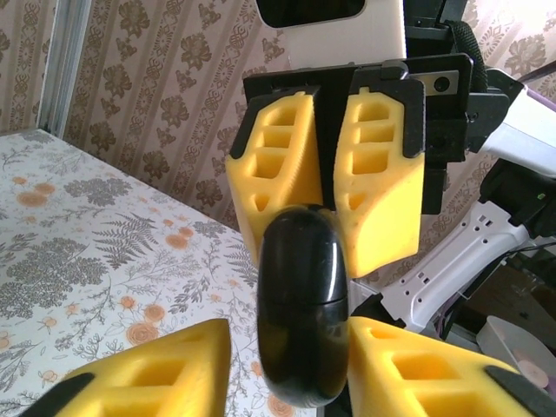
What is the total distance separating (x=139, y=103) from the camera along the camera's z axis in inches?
29.36

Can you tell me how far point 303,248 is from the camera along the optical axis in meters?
0.072

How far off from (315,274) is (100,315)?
0.447 meters

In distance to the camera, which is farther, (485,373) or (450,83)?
(450,83)

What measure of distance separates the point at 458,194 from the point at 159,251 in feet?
1.994

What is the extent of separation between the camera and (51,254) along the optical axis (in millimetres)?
473

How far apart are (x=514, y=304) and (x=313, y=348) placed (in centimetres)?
155.8

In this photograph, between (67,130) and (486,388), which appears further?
(67,130)

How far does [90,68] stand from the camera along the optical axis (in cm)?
73.4

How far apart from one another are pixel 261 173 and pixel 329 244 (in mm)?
48

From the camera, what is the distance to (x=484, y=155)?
674 mm

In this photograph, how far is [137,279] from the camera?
50.7 cm

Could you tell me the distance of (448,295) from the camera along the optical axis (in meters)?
0.434

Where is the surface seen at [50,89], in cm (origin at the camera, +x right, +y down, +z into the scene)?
(-50.5, -26.3, 73.5)

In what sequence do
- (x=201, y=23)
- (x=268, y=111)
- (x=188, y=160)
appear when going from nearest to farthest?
(x=268, y=111) < (x=201, y=23) < (x=188, y=160)

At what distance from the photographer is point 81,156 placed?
71.2cm

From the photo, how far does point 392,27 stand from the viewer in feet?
0.440

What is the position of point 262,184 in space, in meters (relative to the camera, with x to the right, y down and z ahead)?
(-0.006, -0.007, 0.104)

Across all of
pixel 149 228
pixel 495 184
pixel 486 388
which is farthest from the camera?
pixel 149 228

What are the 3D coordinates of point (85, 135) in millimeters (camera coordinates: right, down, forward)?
(-464, -176, 796)

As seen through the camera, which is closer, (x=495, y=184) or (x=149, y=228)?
(x=495, y=184)

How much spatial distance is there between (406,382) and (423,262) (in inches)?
16.81

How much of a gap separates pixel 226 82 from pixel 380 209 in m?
0.680
